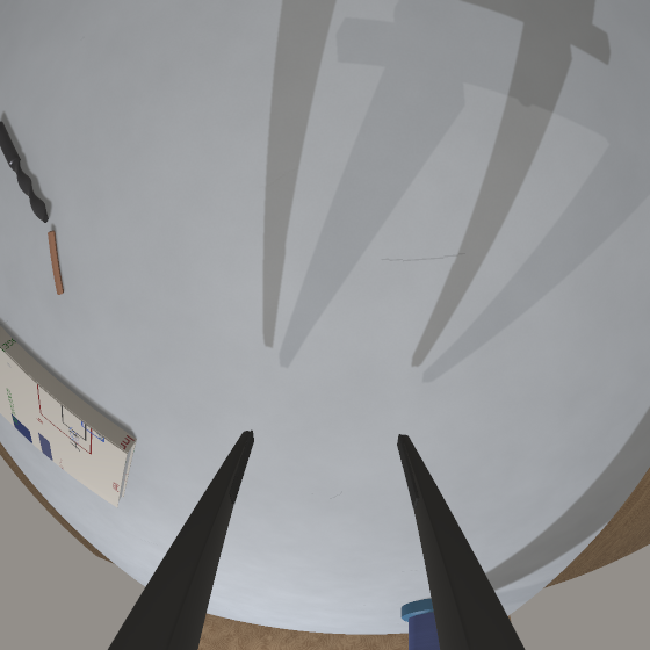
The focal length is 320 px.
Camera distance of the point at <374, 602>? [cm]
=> About 32.0 centimetres
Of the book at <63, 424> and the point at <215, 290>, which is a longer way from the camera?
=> The book at <63, 424>
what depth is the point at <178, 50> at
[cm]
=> About 9.0 centimetres
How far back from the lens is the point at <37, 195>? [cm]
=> About 12.2 centimetres
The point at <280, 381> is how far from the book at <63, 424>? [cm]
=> About 19.0 centimetres
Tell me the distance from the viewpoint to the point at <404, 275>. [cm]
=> About 12.7 centimetres
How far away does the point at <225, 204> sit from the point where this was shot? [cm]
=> About 12.1 centimetres
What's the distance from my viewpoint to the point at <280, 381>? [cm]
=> About 15.7 centimetres
